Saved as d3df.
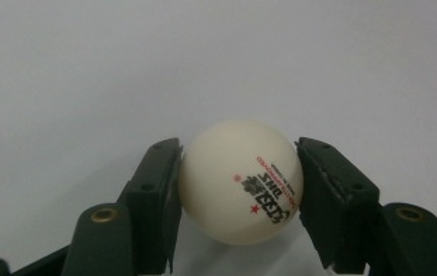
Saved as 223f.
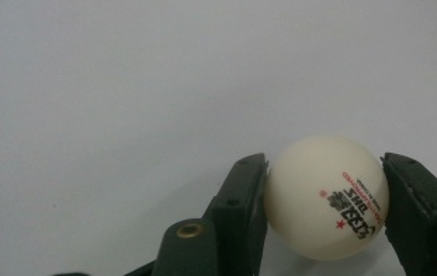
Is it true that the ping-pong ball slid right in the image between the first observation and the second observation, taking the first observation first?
Yes.

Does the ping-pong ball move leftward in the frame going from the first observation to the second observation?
No.

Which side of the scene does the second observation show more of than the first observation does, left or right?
Left.

